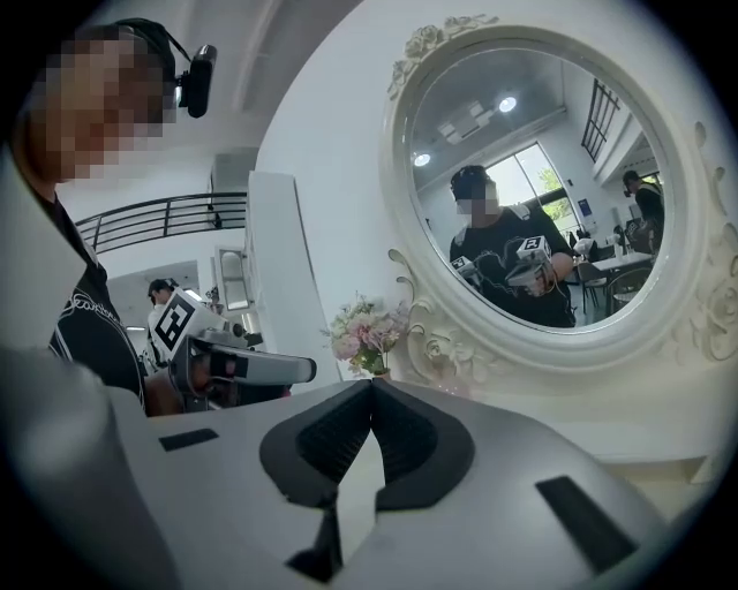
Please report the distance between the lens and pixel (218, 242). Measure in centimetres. 216.5 centimetres.
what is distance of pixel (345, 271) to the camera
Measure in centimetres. About 59.9 centimetres from the camera.
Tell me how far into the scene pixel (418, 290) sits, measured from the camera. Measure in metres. 0.343 metres, roughly.
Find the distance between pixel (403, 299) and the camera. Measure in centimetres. About 41.6 centimetres from the camera.
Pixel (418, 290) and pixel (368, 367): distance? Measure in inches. That's roughly 7.5 inches.
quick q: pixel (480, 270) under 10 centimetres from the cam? nope
